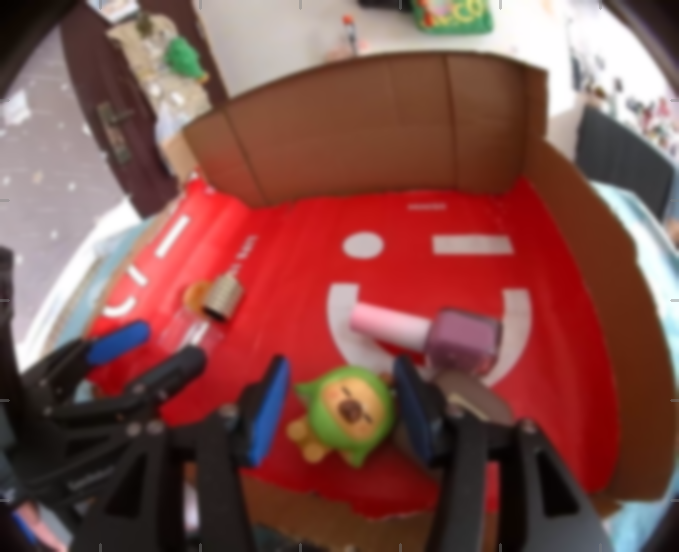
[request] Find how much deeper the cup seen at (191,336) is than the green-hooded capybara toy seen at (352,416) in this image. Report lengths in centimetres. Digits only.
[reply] 7.1
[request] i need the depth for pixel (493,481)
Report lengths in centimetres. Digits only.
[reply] 8.3
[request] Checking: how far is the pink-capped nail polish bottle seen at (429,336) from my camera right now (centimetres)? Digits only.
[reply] 11.7
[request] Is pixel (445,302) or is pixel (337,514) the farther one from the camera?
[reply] pixel (445,302)
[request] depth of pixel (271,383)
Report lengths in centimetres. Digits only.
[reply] 9.4
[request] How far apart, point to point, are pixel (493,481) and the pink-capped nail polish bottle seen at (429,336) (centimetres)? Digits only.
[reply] 8.2
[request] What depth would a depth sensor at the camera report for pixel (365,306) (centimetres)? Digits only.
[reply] 13.8
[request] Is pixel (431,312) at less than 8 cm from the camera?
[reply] no
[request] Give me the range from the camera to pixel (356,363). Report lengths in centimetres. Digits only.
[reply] 14.4
